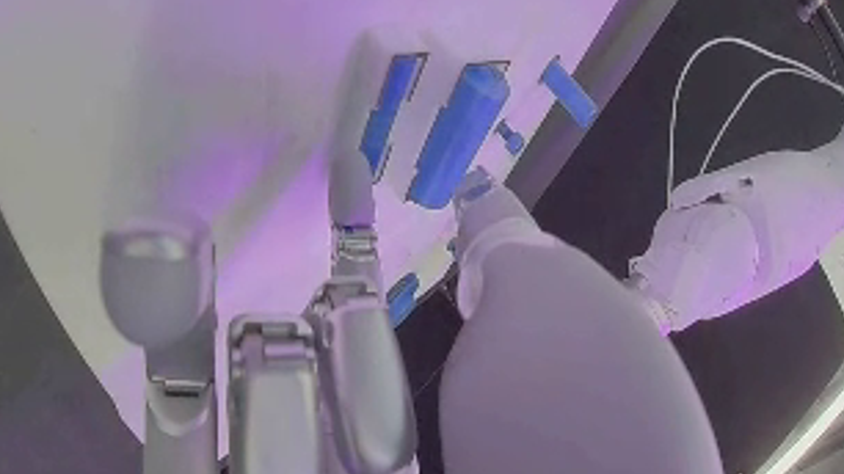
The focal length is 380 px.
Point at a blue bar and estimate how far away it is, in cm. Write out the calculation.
Location: (481, 95)
Edges: (433, 122), (479, 148)
Size in pixels = √((479 − 433)² + (148 − 122)²) = 53 px
True size ≈ 2.1 cm
Depth = focal length × true size / size in pixels = 380 × 2.1 / 53 = 15.1 cm
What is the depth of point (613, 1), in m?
0.26
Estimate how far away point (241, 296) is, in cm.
15.7
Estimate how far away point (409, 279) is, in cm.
36.3
